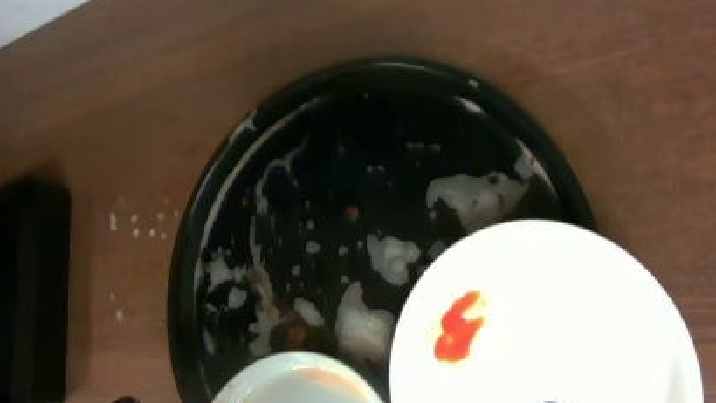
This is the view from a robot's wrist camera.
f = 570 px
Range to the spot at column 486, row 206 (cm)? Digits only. 39.1
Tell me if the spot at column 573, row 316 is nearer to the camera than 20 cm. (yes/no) No.
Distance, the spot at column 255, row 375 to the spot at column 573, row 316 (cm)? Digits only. 24.3
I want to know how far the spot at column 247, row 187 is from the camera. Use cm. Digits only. 50.6
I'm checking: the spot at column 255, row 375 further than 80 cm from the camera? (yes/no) No.
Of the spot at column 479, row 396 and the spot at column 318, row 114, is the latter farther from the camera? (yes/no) Yes.
